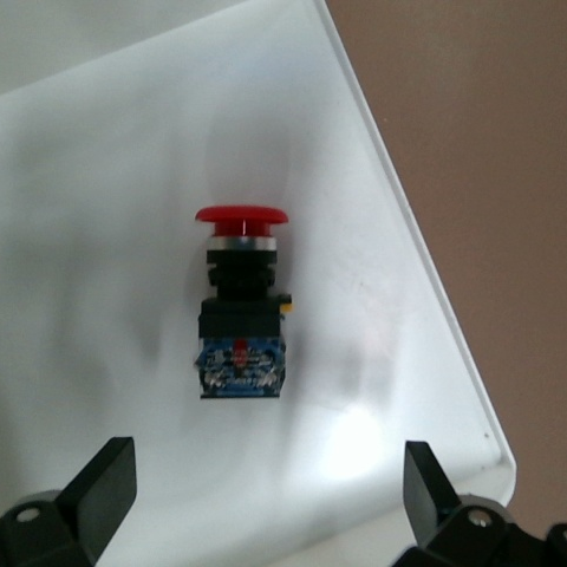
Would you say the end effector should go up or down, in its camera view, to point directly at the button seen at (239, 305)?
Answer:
Up
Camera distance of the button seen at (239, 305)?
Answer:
About 18.4 cm
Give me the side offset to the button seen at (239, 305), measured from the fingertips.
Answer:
1.5 cm to the left
